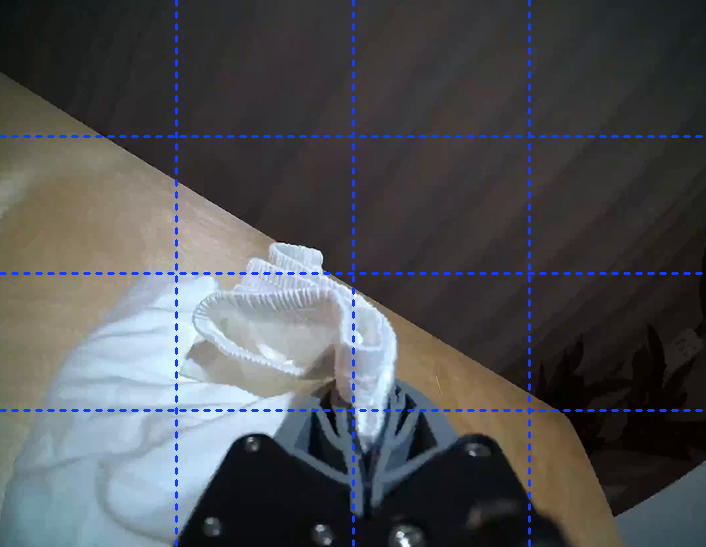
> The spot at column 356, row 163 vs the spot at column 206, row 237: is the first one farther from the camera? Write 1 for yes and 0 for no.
1
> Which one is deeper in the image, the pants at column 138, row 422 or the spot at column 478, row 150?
spot at column 478, row 150
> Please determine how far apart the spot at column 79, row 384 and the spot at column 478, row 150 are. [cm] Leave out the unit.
83.2
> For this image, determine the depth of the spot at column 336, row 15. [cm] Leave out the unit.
63.2
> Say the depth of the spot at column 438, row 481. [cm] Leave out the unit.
6.2
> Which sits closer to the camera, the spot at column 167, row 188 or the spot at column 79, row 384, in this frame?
spot at column 79, row 384
